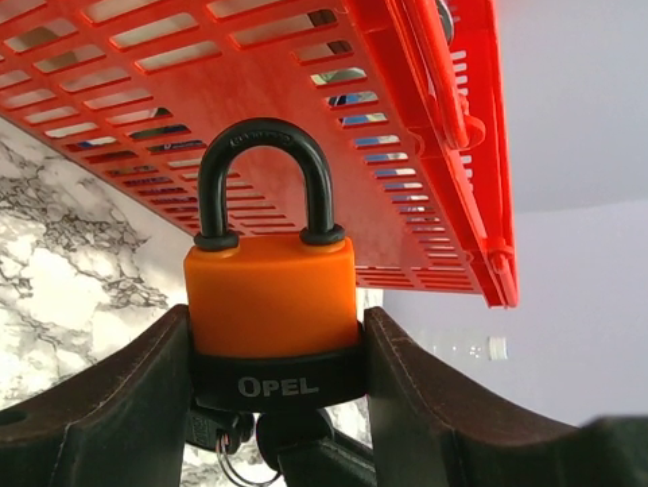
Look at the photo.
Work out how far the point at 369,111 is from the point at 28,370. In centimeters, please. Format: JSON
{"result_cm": 23.2}
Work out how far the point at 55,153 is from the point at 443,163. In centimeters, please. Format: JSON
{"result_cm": 23.4}
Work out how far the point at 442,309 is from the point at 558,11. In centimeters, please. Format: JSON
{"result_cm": 53.2}
